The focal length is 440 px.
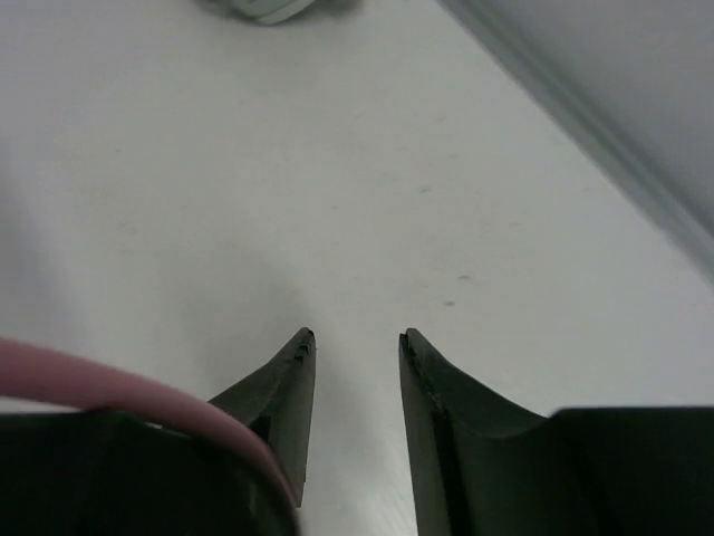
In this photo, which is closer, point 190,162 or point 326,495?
point 326,495

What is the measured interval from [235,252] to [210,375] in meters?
0.10

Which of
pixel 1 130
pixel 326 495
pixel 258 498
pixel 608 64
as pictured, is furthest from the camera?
pixel 608 64

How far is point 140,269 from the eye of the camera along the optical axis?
1.169 feet

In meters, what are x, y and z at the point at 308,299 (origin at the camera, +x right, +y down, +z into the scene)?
(-0.044, 0.023, 0.357)

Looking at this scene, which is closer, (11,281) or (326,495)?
(326,495)

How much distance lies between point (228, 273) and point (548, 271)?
0.891 ft

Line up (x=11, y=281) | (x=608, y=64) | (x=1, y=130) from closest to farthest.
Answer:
(x=11, y=281), (x=1, y=130), (x=608, y=64)

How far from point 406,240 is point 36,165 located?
0.33 metres

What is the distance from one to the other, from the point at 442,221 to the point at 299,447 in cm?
30.2

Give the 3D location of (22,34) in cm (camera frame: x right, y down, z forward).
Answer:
(-33.7, -23.5, 43.2)

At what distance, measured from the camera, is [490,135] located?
42.5 centimetres

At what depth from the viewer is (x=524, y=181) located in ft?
1.34

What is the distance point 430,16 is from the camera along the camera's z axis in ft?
1.56

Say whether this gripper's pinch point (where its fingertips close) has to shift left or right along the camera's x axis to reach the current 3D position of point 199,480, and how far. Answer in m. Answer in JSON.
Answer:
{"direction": "left", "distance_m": 0.017}

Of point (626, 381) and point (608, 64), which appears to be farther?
point (608, 64)

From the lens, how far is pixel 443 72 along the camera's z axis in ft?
1.47

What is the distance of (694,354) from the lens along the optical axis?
36.0 centimetres

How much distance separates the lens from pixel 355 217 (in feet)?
1.26

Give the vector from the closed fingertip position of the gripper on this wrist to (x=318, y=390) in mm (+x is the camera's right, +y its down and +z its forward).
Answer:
(-31, 67, 184)

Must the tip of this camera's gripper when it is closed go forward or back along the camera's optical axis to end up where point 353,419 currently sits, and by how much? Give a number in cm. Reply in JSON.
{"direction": "forward", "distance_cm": 17.8}

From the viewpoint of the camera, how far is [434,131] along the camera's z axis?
0.42 metres

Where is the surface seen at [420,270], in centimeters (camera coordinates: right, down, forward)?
(4.9, 0.0, 37.1)

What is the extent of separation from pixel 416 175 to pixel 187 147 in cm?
21.1

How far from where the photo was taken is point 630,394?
13.60 inches

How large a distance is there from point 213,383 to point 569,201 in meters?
0.35

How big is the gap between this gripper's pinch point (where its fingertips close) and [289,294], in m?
0.22
